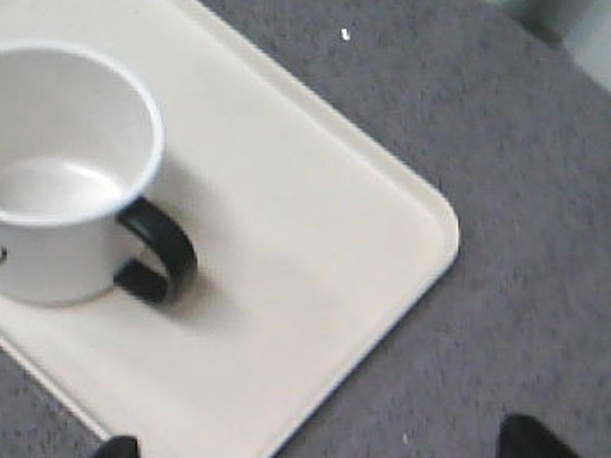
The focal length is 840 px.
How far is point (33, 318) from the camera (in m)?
0.395
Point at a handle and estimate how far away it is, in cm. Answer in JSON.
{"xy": [157, 287], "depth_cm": 39.1}
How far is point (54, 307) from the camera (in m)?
0.400
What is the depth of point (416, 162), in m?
0.489
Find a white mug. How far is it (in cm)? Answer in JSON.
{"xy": [38, 132], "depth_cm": 41.2}
